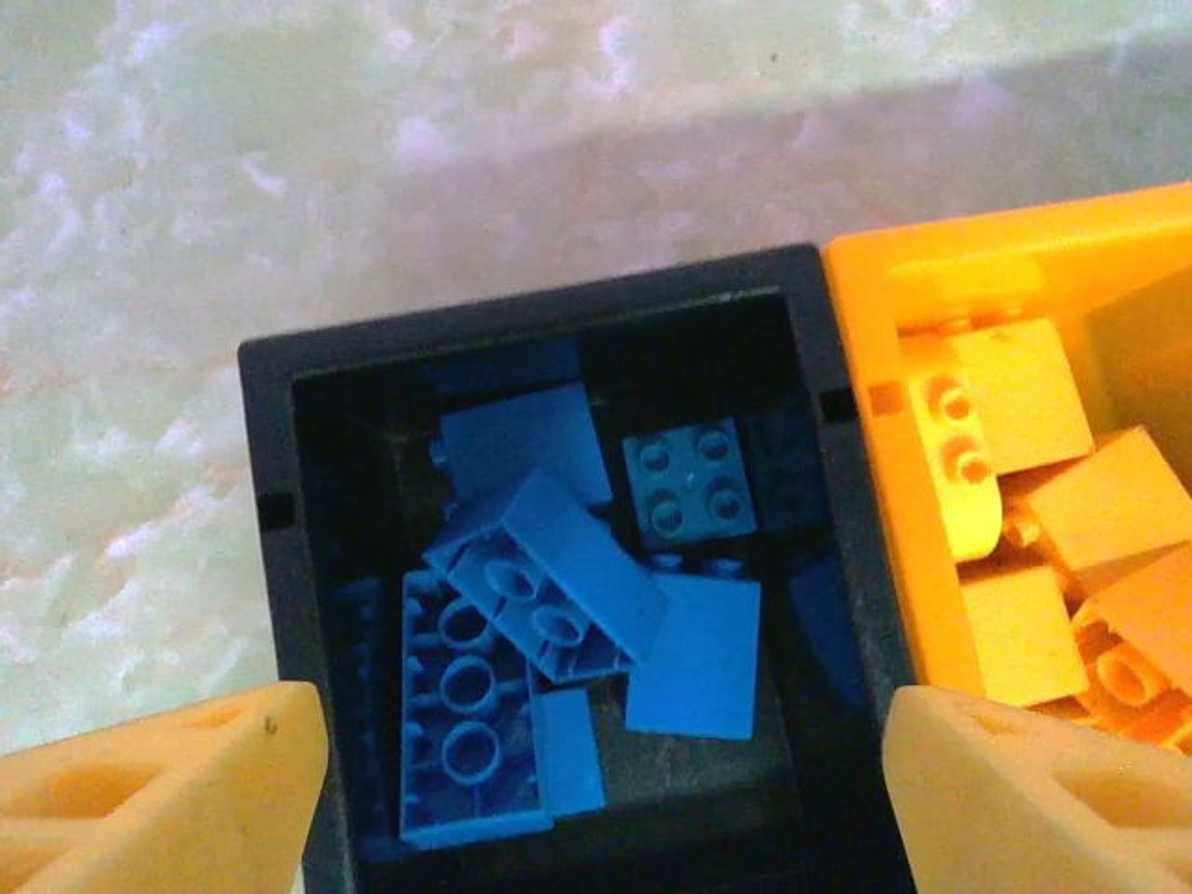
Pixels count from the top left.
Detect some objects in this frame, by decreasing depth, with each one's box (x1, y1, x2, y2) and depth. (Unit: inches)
1. blue toy brick: [622, 419, 756, 549], 7.9 in
2. yellow toy brick: [948, 318, 1093, 475], 7.6 in
3. blue toy brick: [540, 687, 605, 818], 7.5 in
4. orange toy brick: [1000, 427, 1192, 594], 7.4 in
5. blue toy brick: [440, 384, 611, 507], 7.4 in
6. orange toy brick: [901, 335, 1002, 562], 7.3 in
7. yellow toy brick: [961, 566, 1088, 706], 7.2 in
8. yellow plastic bin: [825, 183, 1192, 695], 7.2 in
9. blue toy brick: [626, 574, 760, 739], 7.1 in
10. orange toy brick: [1080, 546, 1192, 697], 6.9 in
11. blue toy brick: [400, 570, 553, 849], 6.9 in
12. blue toy brick: [739, 408, 829, 533], 6.6 in
13. black plastic bin: [240, 246, 913, 892], 6.5 in
14. blue toy brick: [425, 469, 667, 684], 6.3 in
15. blue toy brick: [788, 549, 868, 711], 6.3 in

